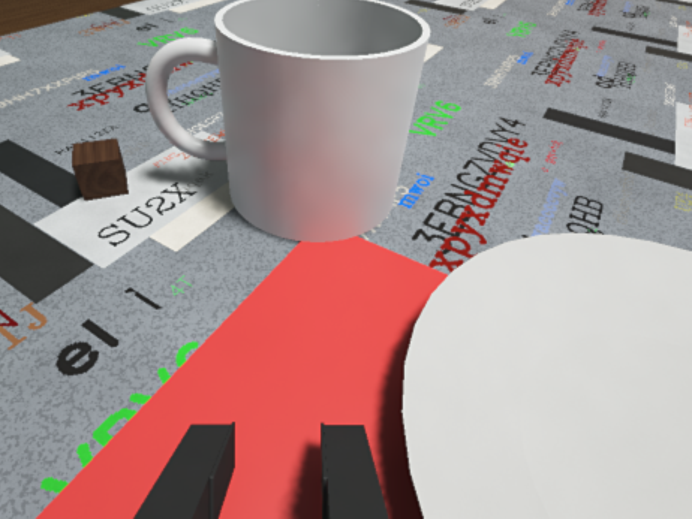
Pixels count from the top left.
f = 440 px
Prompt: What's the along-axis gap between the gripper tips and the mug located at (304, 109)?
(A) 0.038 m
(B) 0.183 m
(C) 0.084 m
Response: A

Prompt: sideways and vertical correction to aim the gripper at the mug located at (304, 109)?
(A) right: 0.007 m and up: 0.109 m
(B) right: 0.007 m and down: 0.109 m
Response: A

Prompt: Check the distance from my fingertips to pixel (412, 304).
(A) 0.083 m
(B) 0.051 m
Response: A

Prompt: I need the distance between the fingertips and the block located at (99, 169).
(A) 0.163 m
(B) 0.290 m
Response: A

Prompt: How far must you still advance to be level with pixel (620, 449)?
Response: 0.010 m

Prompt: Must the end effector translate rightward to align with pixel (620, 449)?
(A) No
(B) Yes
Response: B

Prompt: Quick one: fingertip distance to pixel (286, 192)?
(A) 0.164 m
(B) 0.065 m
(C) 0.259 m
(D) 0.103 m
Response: D

